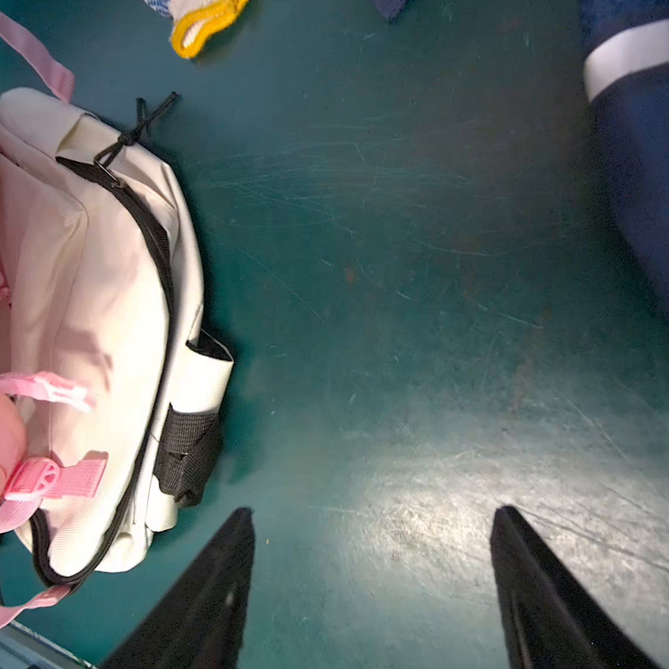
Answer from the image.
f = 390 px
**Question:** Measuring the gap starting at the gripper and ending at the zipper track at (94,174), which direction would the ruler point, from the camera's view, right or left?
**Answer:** left

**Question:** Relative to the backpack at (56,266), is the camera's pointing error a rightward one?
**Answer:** yes

